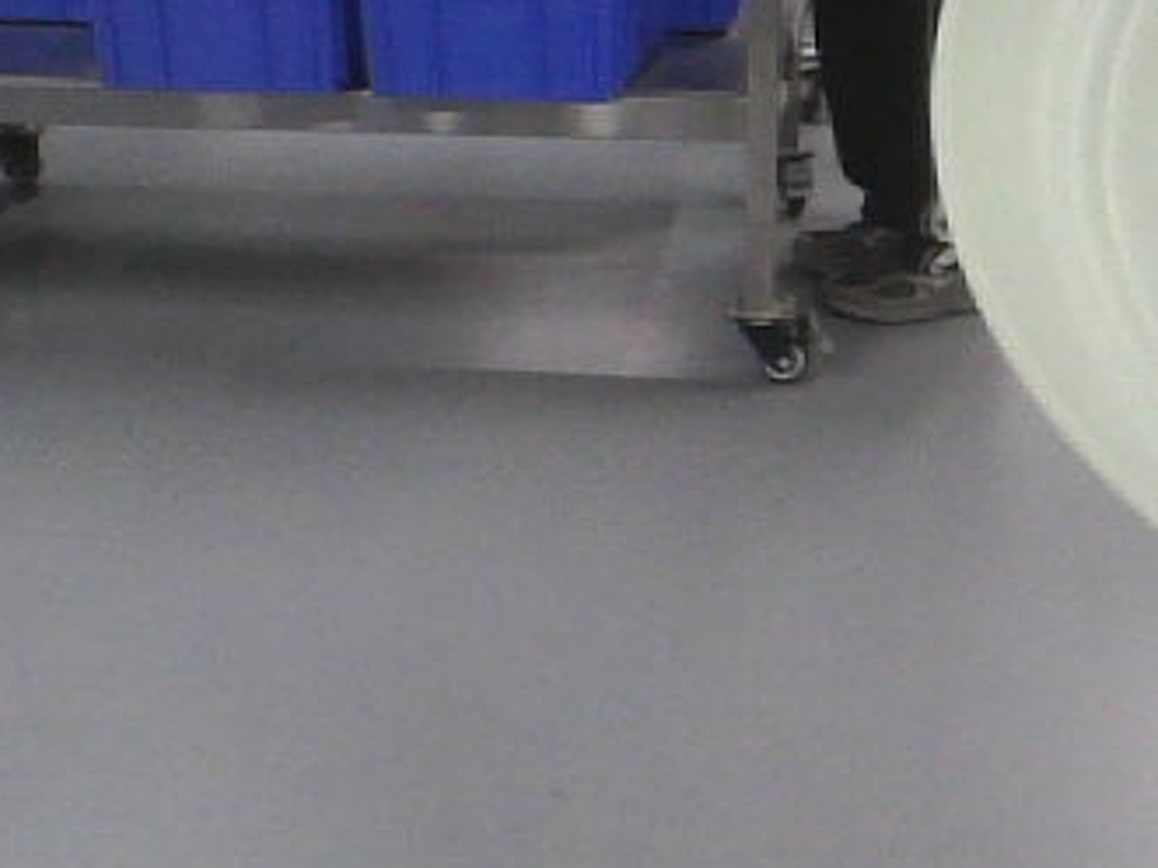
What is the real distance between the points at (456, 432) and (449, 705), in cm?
58.8
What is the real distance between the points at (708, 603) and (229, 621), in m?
0.52
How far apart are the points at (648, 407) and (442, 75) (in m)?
0.51
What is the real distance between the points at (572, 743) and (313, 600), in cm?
39.7
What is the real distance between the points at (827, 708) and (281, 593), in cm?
61.7
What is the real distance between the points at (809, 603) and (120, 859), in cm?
75.8
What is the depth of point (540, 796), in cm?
154.7
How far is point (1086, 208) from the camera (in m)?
0.27
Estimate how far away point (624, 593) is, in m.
1.88
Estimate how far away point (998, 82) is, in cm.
27.4
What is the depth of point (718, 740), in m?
1.61
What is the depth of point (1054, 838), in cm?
146.8
